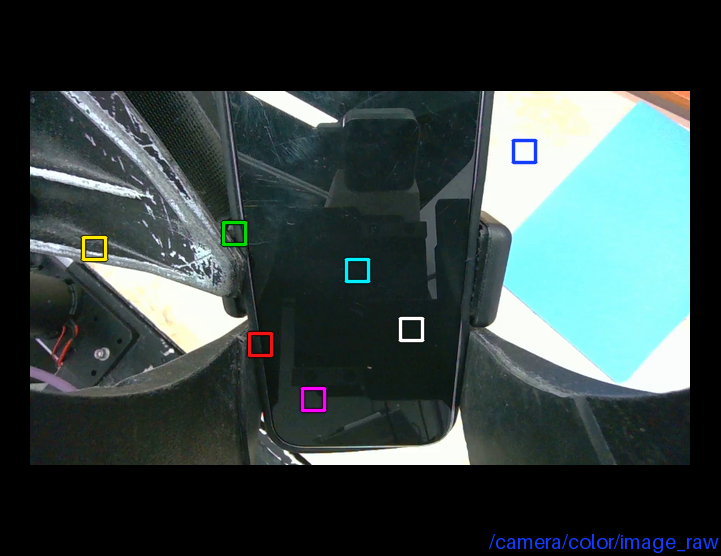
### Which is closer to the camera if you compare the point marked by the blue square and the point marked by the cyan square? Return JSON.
{"answer": "point marked by the cyan square"}

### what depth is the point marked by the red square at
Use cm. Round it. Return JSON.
{"answer_cm": 11}

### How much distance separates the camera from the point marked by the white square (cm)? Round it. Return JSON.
{"answer_cm": 11}

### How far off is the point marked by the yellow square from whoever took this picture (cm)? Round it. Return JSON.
{"answer_cm": 10}

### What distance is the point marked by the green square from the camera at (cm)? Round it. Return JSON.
{"answer_cm": 10}

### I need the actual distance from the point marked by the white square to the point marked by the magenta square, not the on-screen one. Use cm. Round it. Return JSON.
{"answer_cm": 4}

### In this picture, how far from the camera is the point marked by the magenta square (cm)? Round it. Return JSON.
{"answer_cm": 12}

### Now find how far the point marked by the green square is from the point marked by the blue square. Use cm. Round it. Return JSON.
{"answer_cm": 35}

